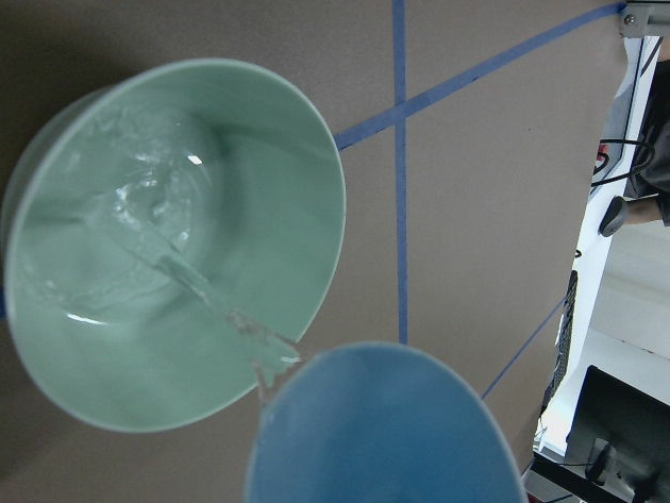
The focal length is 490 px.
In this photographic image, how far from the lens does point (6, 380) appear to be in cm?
16.5

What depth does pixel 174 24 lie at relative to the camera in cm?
16.6

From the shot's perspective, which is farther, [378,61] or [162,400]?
[378,61]

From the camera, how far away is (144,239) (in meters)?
0.182

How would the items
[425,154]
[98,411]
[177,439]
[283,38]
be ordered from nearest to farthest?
1. [98,411]
2. [283,38]
3. [177,439]
4. [425,154]

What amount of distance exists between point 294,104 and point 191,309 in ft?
0.310

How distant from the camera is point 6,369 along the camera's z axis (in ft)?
0.537

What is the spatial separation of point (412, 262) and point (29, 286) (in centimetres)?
24.3

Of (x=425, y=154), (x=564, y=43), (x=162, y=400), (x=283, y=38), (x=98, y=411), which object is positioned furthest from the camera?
(x=564, y=43)

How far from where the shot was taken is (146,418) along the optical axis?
158 mm

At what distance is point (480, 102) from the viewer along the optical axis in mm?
342

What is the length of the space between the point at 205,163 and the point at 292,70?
59mm

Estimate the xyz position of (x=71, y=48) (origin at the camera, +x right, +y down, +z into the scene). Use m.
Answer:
(-0.079, -0.061, 0.147)

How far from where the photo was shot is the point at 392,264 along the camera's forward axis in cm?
32.6

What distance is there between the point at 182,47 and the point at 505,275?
0.406 meters

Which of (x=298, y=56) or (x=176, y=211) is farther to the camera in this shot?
(x=298, y=56)

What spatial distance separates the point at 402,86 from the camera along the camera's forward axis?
0.890 feet

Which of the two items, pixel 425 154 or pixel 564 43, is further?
pixel 564 43

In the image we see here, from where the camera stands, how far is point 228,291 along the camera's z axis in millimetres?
209

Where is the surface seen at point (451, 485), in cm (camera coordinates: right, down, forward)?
(3.8, 7.6, 16.0)

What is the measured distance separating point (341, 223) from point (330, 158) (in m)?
0.028

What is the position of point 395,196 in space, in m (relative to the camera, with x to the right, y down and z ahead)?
(0.037, -0.034, 0.301)

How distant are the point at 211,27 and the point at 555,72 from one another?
13.71 inches
